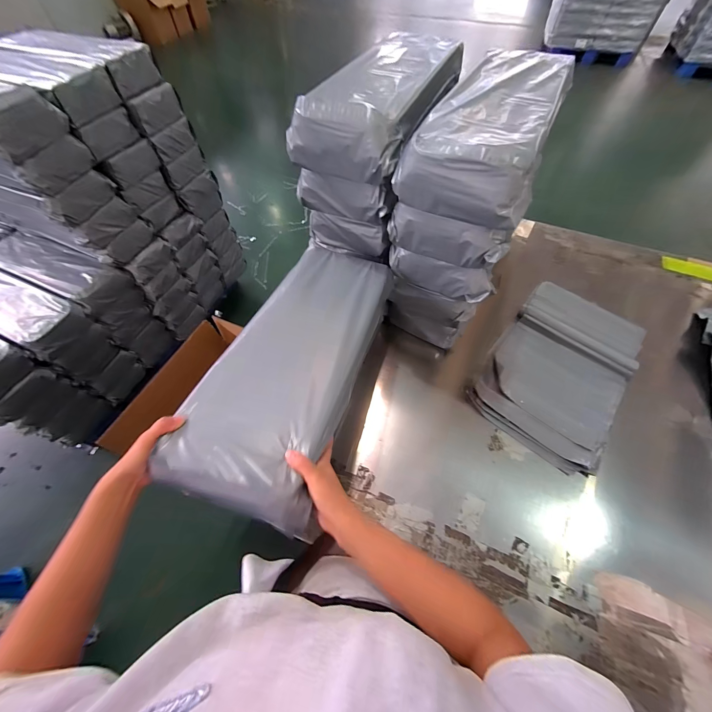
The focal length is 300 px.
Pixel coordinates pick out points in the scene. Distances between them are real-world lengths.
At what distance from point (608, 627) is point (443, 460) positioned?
425mm

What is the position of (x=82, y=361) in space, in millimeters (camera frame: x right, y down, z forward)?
(-1149, 22, 1279)

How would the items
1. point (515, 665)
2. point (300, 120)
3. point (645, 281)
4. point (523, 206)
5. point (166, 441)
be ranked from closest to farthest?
point (515, 665) → point (166, 441) → point (523, 206) → point (300, 120) → point (645, 281)

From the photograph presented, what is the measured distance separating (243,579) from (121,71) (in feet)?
5.522

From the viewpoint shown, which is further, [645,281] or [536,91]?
[645,281]

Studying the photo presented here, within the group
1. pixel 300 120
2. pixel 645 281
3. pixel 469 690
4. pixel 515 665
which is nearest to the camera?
pixel 469 690

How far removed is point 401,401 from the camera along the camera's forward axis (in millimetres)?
884

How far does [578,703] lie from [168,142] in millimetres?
1883

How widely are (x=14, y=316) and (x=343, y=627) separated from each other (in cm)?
154.5

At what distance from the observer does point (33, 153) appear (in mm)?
956

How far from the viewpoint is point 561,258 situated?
1.172 meters

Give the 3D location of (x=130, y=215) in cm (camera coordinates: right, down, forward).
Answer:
(-94.3, -58.9, 127.3)

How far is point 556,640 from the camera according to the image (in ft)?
1.923

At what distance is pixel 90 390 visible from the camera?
1.361 metres

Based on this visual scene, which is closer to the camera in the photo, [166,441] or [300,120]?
[166,441]

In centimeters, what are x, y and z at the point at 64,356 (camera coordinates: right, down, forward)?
(-114.5, 0.1, 119.3)

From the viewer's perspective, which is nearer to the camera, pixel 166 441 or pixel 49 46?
pixel 166 441

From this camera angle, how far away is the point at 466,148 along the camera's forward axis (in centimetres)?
49.9

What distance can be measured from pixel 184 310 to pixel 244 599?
164.0 cm

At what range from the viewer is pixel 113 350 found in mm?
1398

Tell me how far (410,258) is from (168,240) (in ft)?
4.163

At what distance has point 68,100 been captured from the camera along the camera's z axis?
100.2cm

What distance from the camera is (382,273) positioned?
0.745 meters
